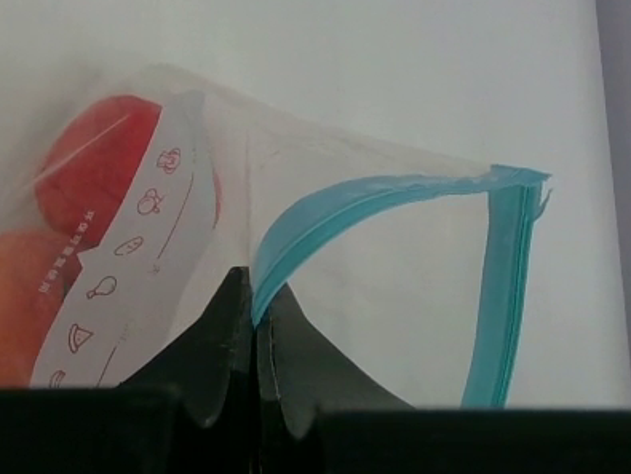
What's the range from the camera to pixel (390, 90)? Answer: approximately 431 millimeters
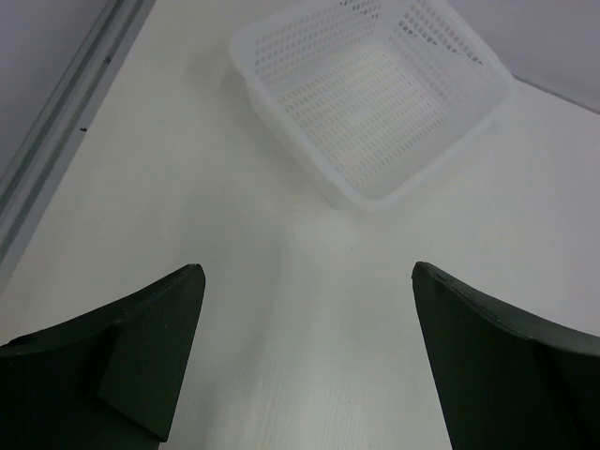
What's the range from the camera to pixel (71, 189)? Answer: approximately 405 millimeters
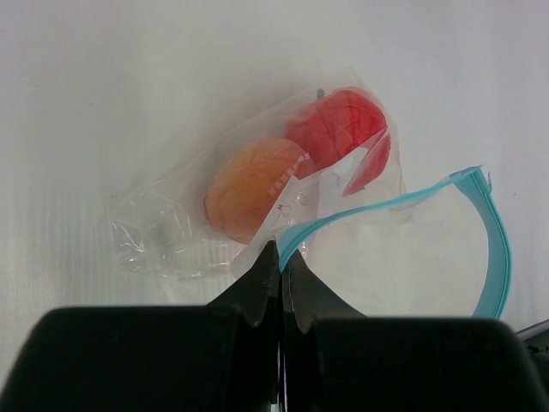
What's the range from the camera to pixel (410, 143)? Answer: approximately 314 millimeters
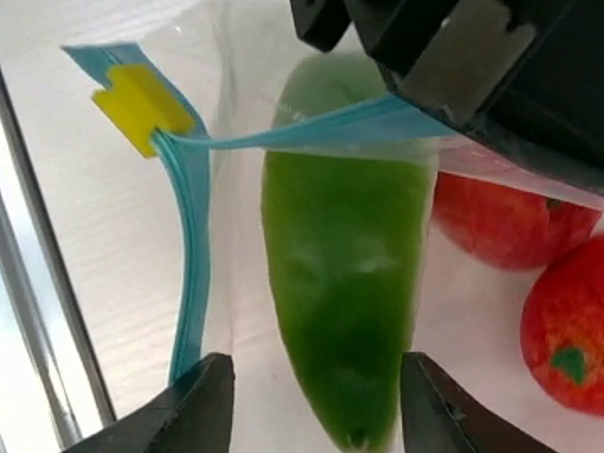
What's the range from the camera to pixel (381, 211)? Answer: approximately 157 millimeters
